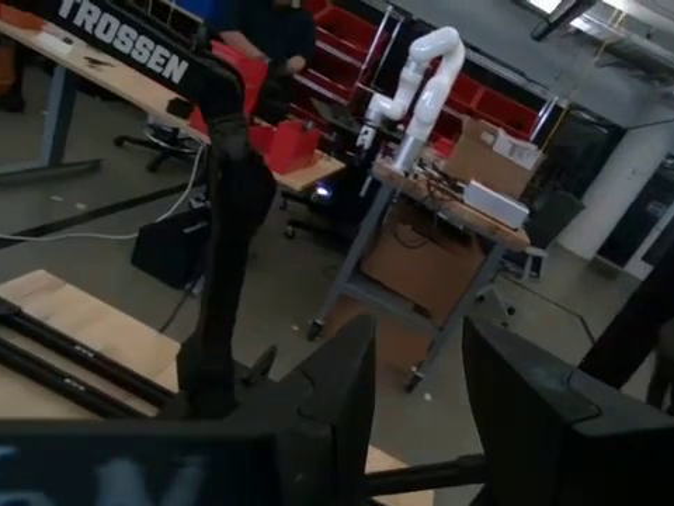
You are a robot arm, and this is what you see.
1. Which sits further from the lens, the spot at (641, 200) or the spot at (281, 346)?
the spot at (641, 200)
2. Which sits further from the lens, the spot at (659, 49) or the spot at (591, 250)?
the spot at (591, 250)
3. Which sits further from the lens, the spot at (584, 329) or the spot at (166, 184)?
the spot at (584, 329)
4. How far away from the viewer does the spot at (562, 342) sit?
378 centimeters
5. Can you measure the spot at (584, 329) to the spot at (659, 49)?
284 centimeters
